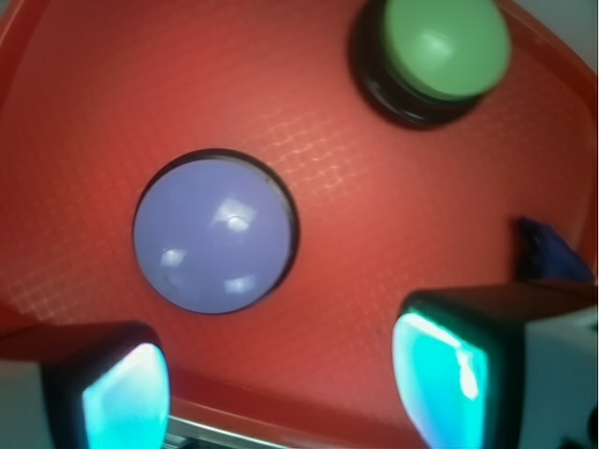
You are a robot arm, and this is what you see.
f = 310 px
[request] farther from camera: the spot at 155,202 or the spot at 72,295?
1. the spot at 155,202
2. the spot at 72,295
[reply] 2
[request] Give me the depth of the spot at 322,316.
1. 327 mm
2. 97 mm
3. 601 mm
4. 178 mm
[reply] 4
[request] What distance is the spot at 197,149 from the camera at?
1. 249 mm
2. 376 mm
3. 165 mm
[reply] 3
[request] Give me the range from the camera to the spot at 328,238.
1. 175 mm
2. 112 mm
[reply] 1
